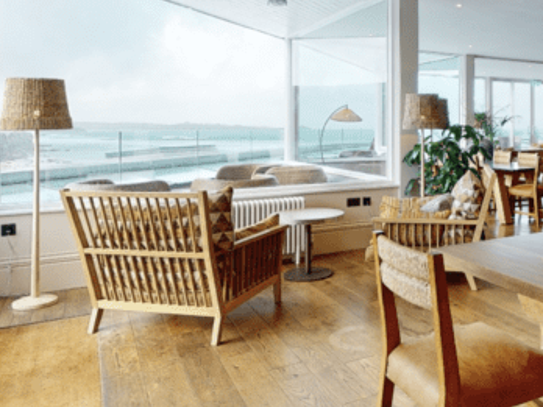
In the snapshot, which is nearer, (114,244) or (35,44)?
(114,244)

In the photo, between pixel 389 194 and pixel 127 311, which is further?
pixel 389 194

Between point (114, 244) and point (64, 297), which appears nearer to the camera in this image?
point (114, 244)

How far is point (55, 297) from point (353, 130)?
10.4ft

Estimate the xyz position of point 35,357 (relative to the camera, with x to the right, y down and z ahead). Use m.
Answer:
(-1.17, 0.80, 3.50)

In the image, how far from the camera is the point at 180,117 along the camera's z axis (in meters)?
5.77

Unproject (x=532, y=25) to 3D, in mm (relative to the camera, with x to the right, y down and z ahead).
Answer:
(3655, -2515, 6968)

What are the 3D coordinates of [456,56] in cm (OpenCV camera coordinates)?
(342, -273, 960)

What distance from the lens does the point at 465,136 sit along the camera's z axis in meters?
5.08

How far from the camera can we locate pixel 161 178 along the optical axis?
5.74 metres

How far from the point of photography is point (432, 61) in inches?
387

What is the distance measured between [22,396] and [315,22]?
4.44 meters

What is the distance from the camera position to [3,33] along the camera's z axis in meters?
4.86

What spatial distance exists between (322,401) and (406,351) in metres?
0.86

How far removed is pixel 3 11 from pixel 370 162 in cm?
341

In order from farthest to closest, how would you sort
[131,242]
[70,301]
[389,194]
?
[389,194] > [70,301] > [131,242]

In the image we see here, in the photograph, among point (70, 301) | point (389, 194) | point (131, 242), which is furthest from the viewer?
point (389, 194)

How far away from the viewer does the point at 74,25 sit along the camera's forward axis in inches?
206

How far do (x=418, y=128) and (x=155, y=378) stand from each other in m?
2.98

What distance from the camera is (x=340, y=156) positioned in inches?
241

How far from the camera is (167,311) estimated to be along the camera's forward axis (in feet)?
11.5

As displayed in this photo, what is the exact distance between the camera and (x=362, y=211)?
548 centimetres

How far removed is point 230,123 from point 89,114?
1285mm
